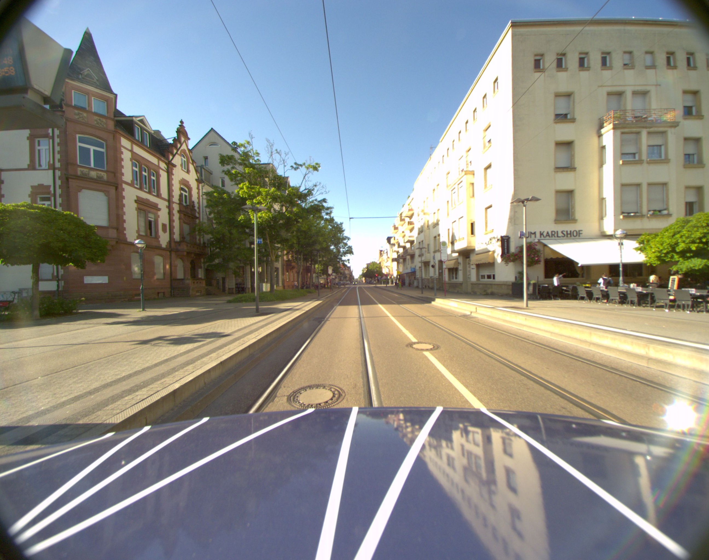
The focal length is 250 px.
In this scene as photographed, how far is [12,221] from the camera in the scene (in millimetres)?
10079

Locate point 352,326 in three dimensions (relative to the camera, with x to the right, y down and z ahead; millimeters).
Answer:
(-104, 1602, 9120)

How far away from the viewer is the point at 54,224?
35.6ft

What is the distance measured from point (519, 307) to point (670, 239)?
23.2 ft

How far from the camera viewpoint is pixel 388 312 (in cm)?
1270

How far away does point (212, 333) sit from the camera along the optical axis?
7.13m

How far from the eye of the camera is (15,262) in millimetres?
10323

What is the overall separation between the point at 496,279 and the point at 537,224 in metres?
4.68

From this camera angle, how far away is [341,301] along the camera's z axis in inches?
802

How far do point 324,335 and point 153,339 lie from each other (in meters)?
4.64

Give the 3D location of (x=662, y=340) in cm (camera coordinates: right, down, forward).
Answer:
(632, 119, 513)

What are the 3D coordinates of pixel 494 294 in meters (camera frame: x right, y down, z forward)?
(10.82, 0.95, 19.42)

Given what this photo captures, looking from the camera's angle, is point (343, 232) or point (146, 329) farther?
point (343, 232)

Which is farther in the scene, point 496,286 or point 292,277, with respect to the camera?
point 292,277

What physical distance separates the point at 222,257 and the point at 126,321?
16984 millimetres

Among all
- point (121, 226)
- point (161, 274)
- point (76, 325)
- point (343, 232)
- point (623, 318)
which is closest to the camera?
point (623, 318)

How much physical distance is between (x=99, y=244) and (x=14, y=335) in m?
4.96

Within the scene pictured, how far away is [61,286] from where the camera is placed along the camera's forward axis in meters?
17.5

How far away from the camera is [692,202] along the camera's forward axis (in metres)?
17.0

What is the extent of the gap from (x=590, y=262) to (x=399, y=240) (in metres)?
54.8

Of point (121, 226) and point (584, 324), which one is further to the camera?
point (121, 226)

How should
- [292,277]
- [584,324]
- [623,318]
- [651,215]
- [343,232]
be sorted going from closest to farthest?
[584,324] → [623,318] → [651,215] → [292,277] → [343,232]

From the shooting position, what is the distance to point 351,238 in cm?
5616
